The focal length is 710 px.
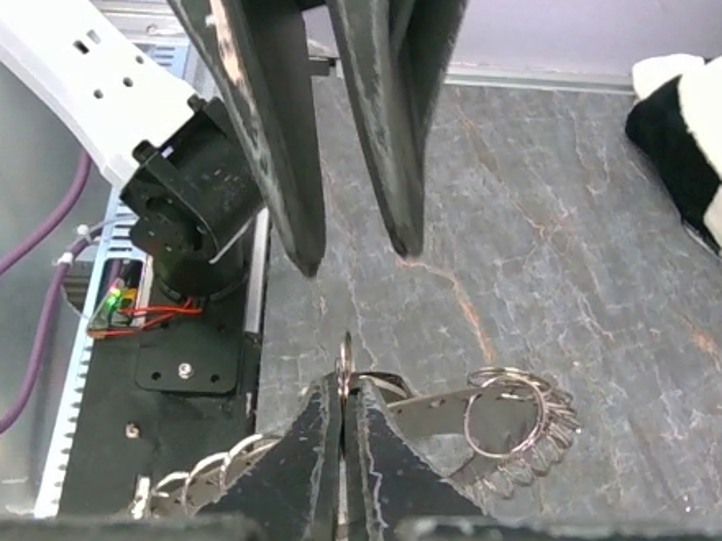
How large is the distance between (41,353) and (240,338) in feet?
0.446

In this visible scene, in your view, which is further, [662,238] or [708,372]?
[662,238]

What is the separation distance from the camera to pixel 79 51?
0.396 metres

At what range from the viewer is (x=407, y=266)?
0.554m

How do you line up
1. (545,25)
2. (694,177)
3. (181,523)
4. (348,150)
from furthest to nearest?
(545,25) → (348,150) → (694,177) → (181,523)

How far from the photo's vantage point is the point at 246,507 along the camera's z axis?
80mm

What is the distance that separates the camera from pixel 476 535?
0.110ft

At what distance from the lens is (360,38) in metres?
0.130

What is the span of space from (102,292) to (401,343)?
222mm

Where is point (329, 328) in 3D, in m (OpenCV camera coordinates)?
(-0.024, 0.043, 0.518)

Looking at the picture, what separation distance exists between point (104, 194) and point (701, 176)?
467mm

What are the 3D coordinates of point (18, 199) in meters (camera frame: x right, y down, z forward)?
(-0.269, -0.056, 0.557)

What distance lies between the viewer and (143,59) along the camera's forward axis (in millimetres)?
416

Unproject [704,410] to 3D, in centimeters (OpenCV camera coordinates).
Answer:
(24.6, 10.1, 50.3)

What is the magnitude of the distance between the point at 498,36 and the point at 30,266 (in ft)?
1.594

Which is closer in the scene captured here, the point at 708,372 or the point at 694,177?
the point at 708,372

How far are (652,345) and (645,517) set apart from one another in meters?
0.132

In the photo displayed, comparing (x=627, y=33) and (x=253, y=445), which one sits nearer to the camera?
(x=253, y=445)

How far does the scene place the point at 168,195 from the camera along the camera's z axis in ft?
1.329

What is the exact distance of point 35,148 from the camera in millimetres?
587

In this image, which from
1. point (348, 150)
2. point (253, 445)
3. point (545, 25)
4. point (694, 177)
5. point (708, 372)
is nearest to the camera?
point (253, 445)

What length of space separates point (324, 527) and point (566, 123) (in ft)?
2.075

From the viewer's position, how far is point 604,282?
55.9 cm
